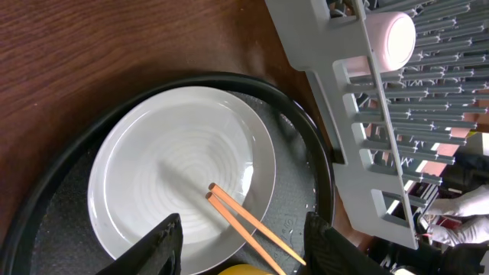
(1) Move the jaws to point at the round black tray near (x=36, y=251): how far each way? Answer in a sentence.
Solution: For the TCP to aim directly at the round black tray, the required in-plane correction is 16.3 centimetres left and 9.3 centimetres down.
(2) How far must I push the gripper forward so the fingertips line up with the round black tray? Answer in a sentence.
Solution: The forward offset of the round black tray from the gripper's fingertips along the gripper's pointing direction is 6.3 centimetres.
